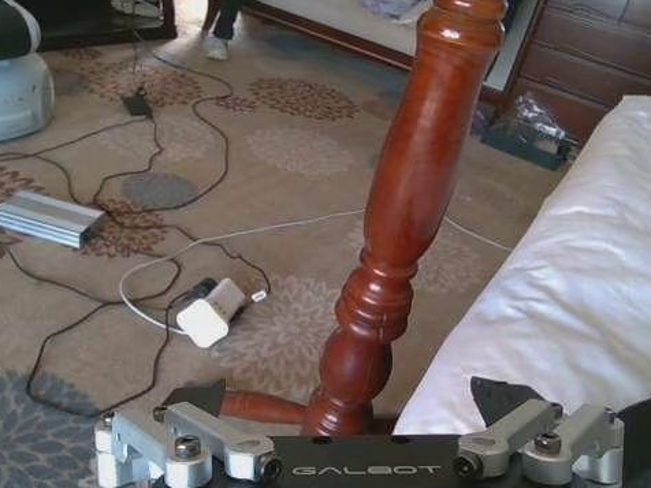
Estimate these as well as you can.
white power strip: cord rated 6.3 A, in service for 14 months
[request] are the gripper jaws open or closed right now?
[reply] open
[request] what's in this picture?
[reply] A gripper's view of a bedroom with a turned reddish-brown wooden post beside white bedding, and cables, a white power strip and a silver box on a patterned carpet.
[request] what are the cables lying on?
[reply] a beige patterned carpet
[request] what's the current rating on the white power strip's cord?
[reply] 6.3 A
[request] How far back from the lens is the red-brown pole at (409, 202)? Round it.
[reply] In camera coordinates, the red-brown pole at (409, 202) has a depth of 64 centimeters.
